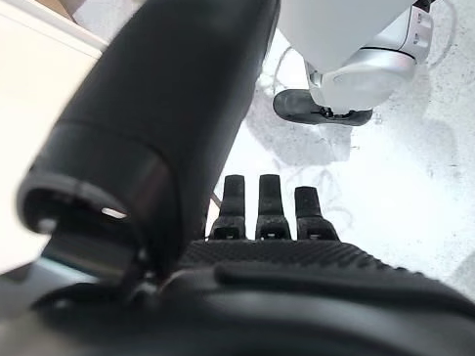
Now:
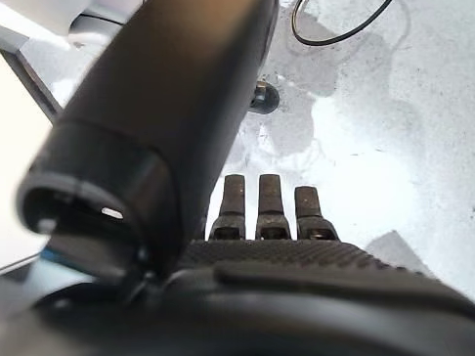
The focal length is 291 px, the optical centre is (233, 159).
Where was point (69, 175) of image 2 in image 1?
on the gripper
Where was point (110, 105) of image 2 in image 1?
on the gripper
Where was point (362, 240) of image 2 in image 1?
[463, 254]
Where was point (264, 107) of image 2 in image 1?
[359, 121]
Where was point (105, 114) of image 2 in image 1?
on the gripper
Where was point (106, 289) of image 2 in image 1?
on the gripper
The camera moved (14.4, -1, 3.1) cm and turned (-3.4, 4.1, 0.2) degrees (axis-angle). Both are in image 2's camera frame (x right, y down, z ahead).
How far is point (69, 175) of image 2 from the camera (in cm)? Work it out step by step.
Same point in image 1: it moves with the camera, so can't triangulate
Depth by eye ≈ 4.6 cm
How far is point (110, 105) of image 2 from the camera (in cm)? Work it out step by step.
Same point in image 1: it moves with the camera, so can't triangulate
Depth by eye ≈ 5.2 cm
